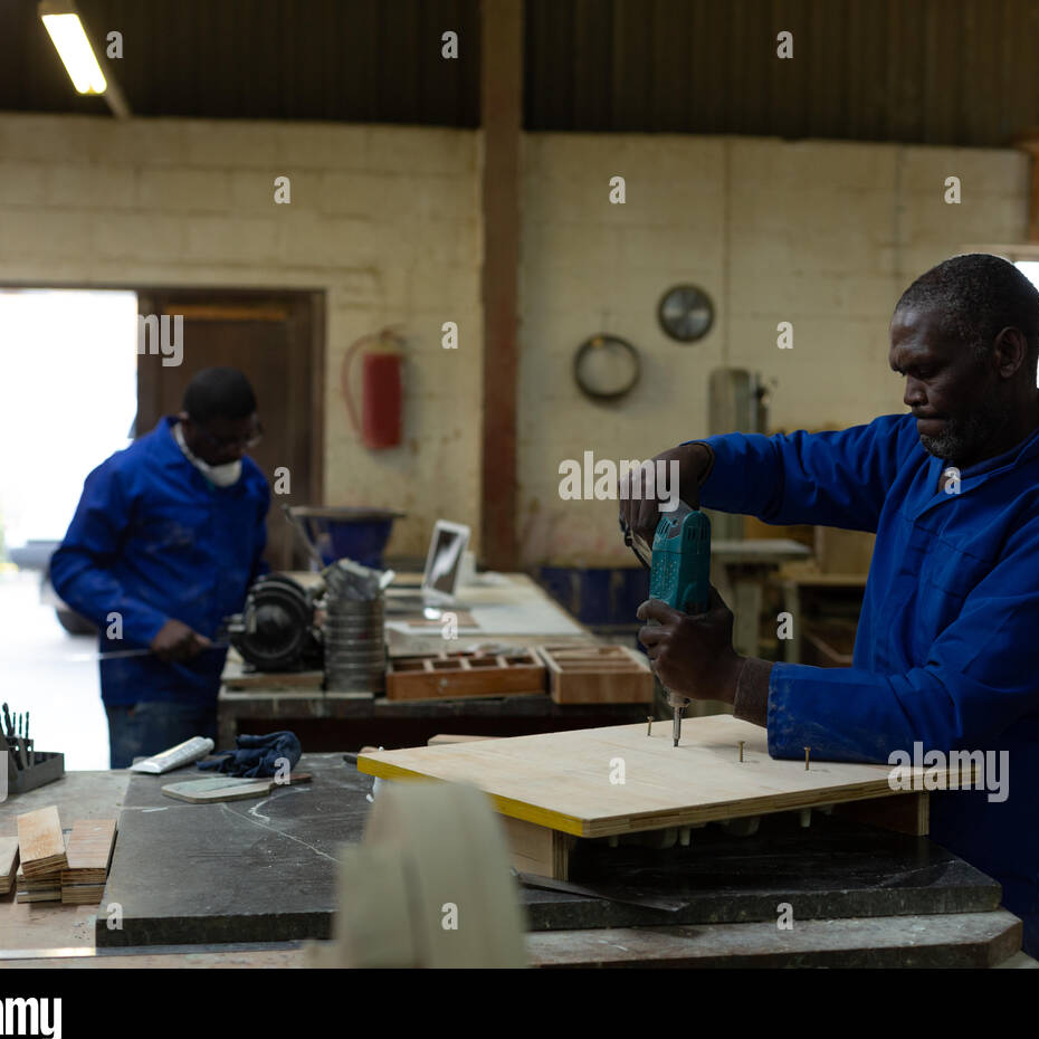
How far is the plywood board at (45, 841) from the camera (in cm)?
166.6
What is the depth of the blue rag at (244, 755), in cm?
213.1
